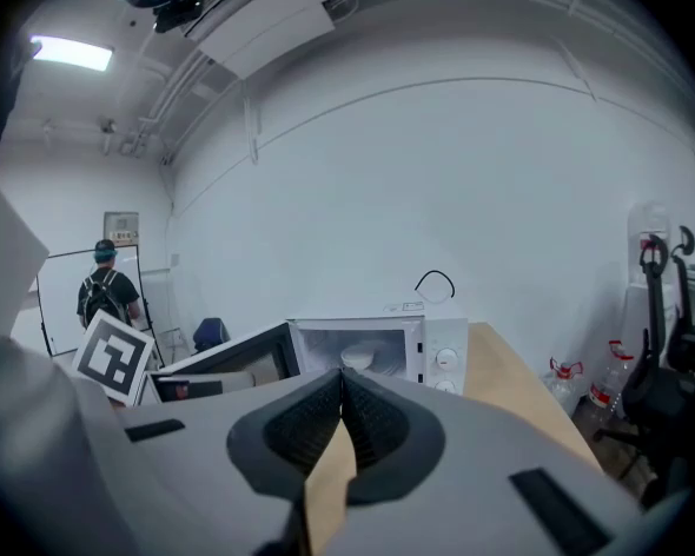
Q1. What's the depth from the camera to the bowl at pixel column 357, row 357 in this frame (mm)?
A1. Around 475 mm.

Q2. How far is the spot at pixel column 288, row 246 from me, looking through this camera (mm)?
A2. Close to 1044 mm.

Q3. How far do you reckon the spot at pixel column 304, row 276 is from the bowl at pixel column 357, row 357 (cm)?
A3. They're about 66.5 cm apart.

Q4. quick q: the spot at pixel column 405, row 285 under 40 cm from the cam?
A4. No

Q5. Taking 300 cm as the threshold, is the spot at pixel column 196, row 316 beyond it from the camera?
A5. No

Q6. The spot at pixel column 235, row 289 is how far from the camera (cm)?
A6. 126.0 cm, roughly.

